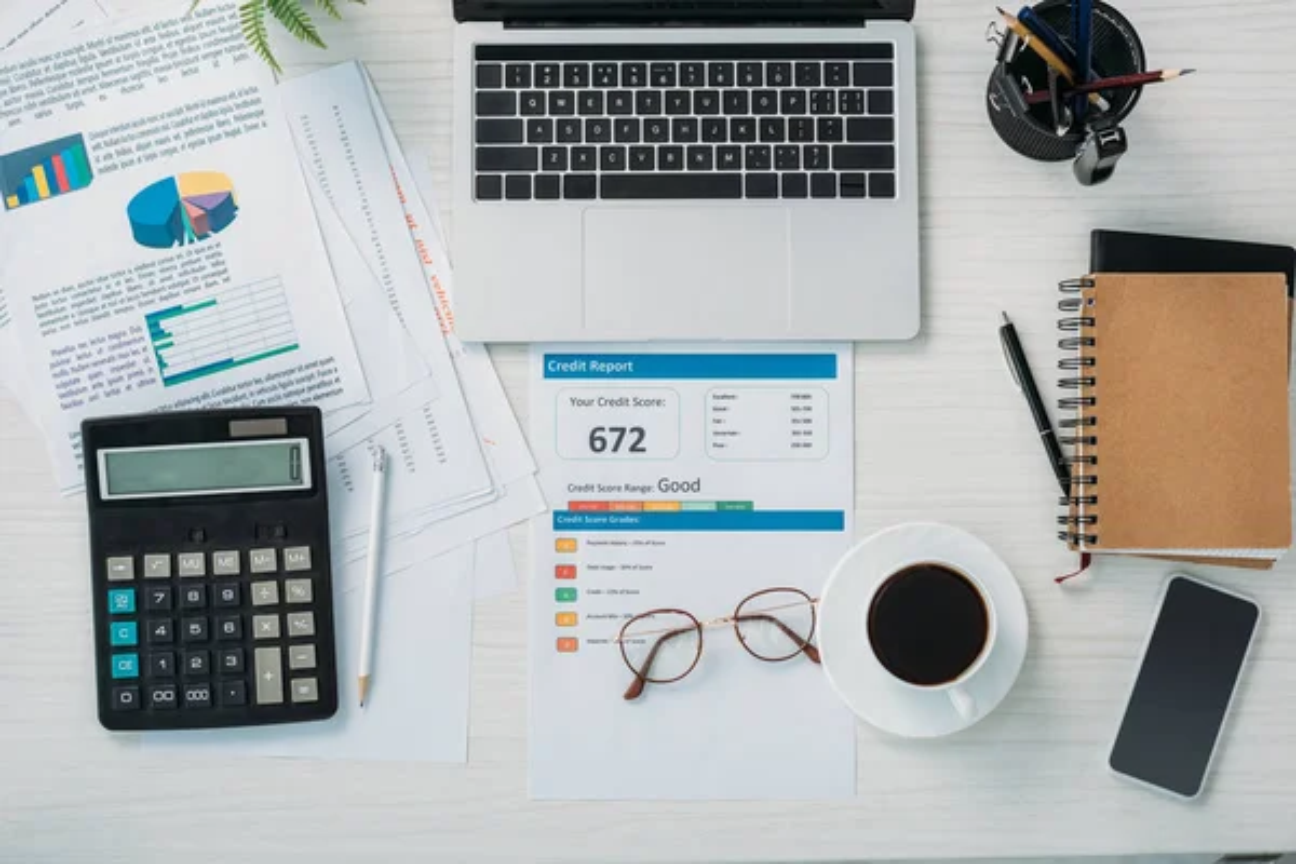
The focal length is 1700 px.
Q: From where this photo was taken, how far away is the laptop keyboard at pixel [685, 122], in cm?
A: Around 110.1 cm.
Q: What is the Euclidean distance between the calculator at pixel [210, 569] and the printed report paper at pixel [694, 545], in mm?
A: Around 310 mm.
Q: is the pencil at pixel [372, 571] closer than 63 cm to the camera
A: No.
